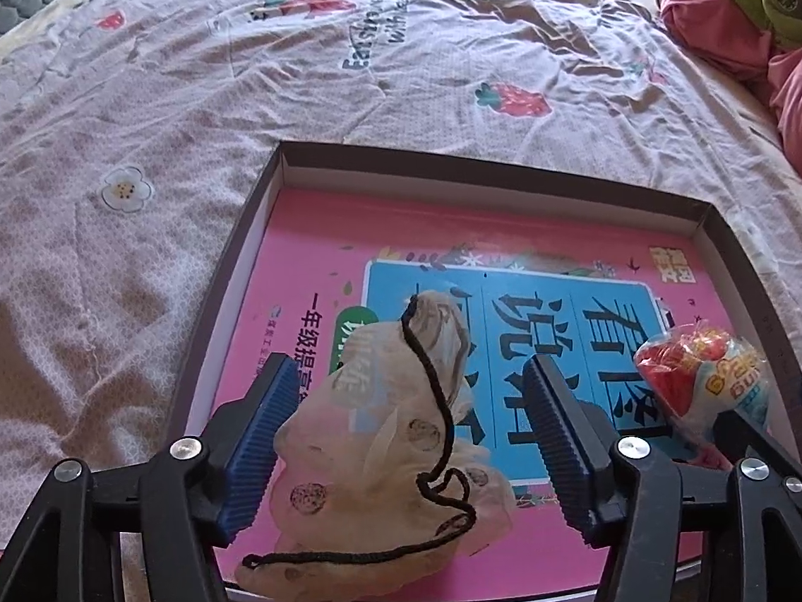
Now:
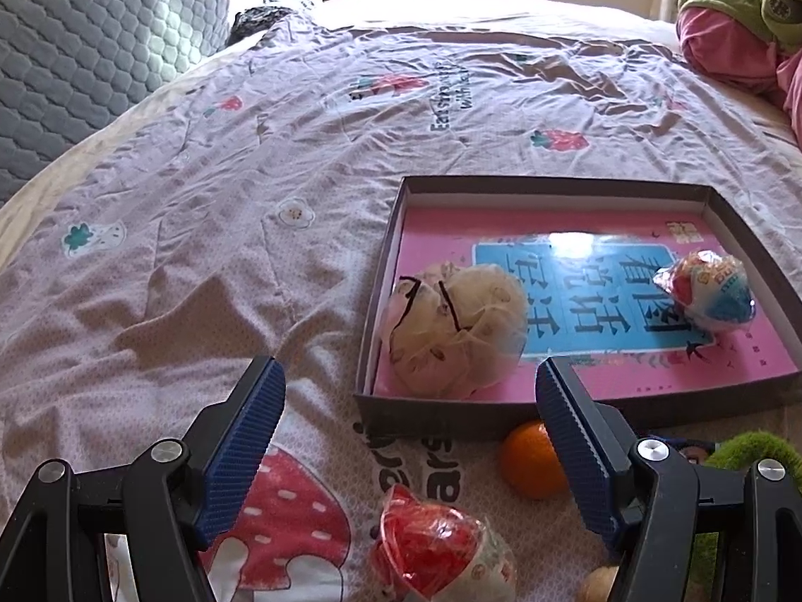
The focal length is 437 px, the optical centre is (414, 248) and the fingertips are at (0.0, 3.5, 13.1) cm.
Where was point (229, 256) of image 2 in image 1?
[27, 262]
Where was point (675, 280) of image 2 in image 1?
[669, 373]
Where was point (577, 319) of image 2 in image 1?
[513, 418]
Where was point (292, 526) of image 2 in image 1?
out of view
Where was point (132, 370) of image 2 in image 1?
out of view
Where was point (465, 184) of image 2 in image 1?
[370, 160]
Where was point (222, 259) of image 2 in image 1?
[25, 262]
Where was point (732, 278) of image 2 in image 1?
[753, 390]
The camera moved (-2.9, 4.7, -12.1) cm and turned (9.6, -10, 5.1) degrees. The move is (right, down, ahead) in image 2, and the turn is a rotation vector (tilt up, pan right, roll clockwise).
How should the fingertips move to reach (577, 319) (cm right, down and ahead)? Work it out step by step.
Match in image 1: (513, 418)
Lens distortion: small
Corrected for the turn = (513, 418) rotated by (-9.6, 10, -5.1) degrees = (631, 509)
Parallax in y = 509 − 319 = 190 px
Pixels from centre = 509 − 248 = 261 px
Depth = (focal length × move down − pixels from centre × move ahead) / parallax = (437 × 4.7 − 261 × (-12.1)) / 190 = (2053.9 − (-3158.1)) / 190 = 5212 / 190 = 27.4 cm
Right of the camera ≈ 10.8 cm
Down from the camera ≈ 4.7 cm
From the fingertips = (right, down, depth) − fingertips = (10.8, 4.7, 27.4) − (0.0, 3.5, 13.1) = (10.8, 1.2, 14.3) cm
Between the fingers? no
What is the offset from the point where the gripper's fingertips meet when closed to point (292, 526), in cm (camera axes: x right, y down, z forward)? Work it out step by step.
Match in image 1: out of view, so can't triangulate
Depth by eye ≈ 16.6 cm
Right of the camera ≈ -5.6 cm
Down from the camera ≈ 12.8 cm
From the fingertips = (right, down, depth) − fingertips = (-5.6, 12.8, 16.6) − (0.0, 3.5, 13.1) = (-5.6, 9.3, 3.5) cm
Between the fingers? no
